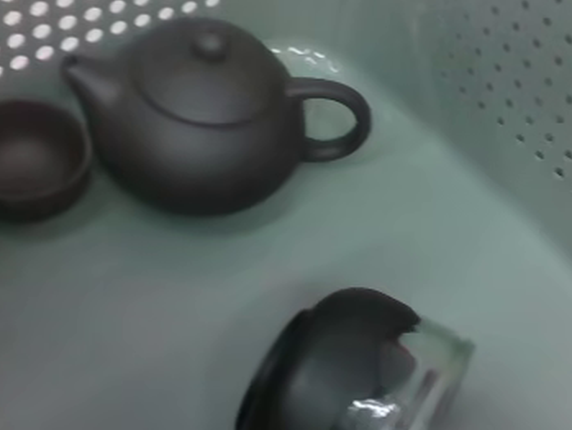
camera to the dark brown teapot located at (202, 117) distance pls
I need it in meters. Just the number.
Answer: 0.344
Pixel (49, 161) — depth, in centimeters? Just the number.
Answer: 37.3
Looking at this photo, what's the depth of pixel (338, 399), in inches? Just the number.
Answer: 10.3
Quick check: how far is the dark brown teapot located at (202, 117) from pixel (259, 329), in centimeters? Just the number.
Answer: 7.8
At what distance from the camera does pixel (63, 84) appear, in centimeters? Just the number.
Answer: 38.2
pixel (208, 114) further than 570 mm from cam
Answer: Nope
